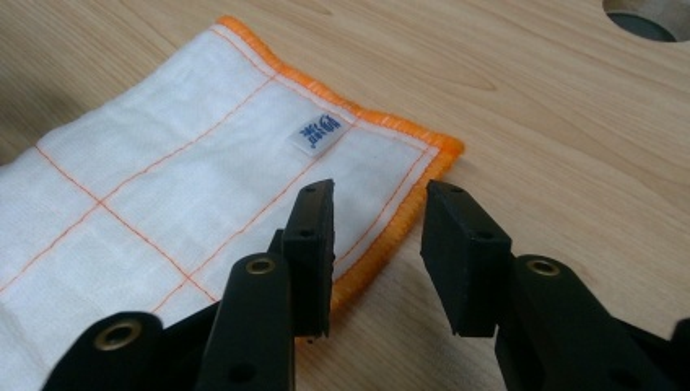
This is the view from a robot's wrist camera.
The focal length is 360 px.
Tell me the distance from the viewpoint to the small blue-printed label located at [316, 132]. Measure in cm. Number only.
14.8
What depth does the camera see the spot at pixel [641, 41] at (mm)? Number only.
180
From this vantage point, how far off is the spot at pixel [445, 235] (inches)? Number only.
3.2
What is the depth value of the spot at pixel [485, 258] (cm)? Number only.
7.1
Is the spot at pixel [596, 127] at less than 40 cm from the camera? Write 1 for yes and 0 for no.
1
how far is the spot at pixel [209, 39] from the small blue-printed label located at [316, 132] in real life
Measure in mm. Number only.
70
